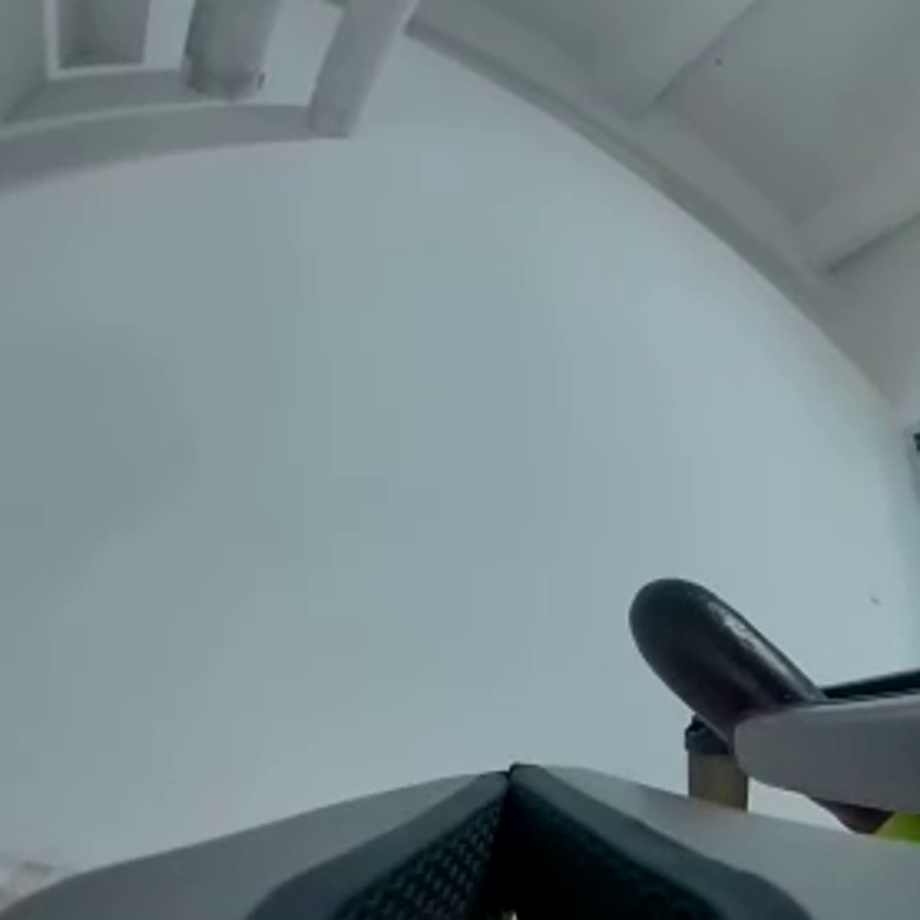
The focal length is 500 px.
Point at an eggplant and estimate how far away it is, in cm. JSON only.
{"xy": [709, 650], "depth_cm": 19.1}
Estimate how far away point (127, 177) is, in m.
0.491
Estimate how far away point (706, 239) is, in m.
1.304
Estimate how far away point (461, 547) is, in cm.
66.6
